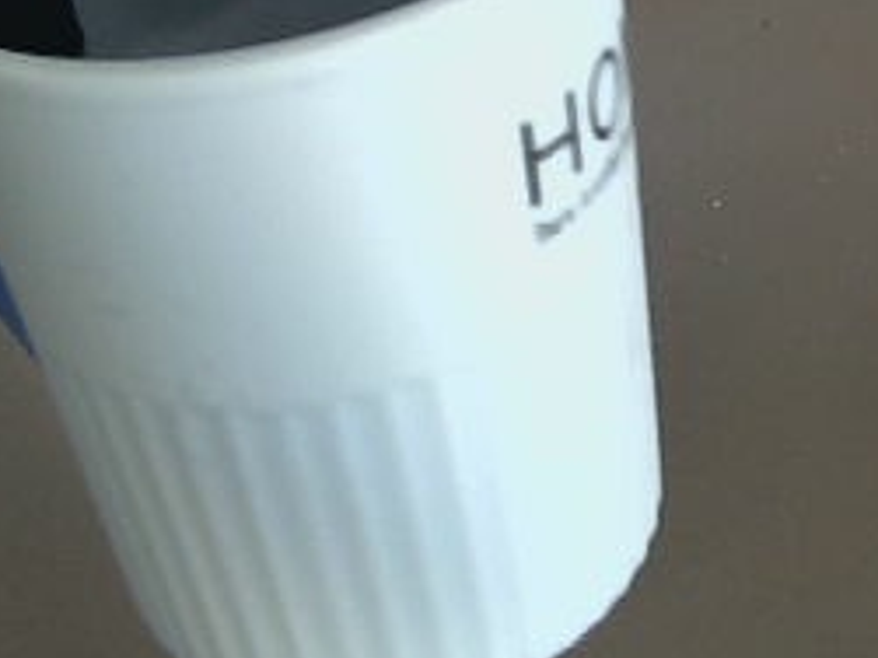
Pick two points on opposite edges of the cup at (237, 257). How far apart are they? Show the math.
Real span ≈ 7.8 cm
Endpoints: (7, 275), (639, 227)
Span in the image = √((639 - 7)² + (275 - 227)²) = 634 px
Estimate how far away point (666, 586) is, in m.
0.42
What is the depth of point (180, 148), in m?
0.17
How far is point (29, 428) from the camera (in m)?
0.45
